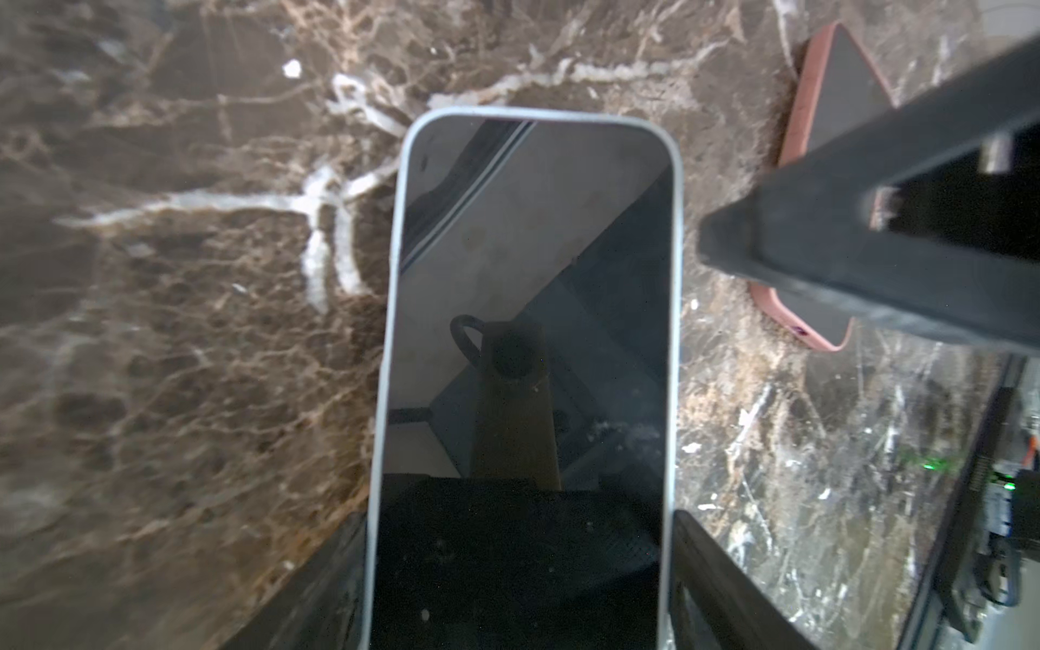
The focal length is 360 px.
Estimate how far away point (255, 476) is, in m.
0.088
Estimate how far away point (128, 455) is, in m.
0.078
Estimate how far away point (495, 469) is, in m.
0.091
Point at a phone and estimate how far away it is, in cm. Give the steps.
Pixel: (525, 452)
Edge pixels: (380, 375), (676, 388)
Size in pixels = sqrt((676 - 380)^2 + (388 - 375)^2) = 296 px
Actual size: about 7.5 cm
Distance = focal length * actual size / size in pixels = 360 * 7.5 / 296 = 9.1 cm
